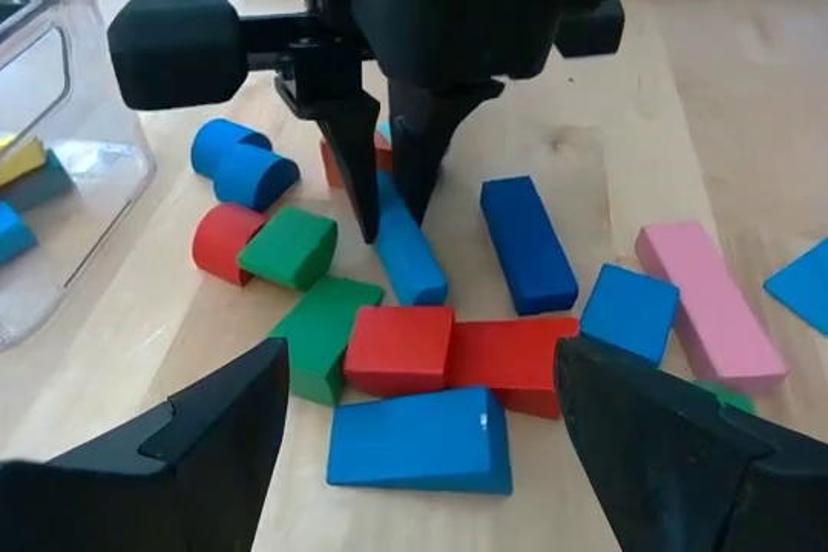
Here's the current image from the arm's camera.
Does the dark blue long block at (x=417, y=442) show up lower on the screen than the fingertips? yes
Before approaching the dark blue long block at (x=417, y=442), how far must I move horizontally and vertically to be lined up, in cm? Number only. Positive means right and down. 0.5, 5.0
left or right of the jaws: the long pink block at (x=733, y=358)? right
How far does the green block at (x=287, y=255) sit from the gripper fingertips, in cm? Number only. 11.9
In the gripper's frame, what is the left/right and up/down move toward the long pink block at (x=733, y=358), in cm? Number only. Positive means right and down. 11.9, 3.1
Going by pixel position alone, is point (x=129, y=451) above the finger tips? no
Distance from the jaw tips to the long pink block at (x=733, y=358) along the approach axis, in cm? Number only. 6.0
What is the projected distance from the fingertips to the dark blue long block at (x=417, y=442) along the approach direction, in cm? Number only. 4.0
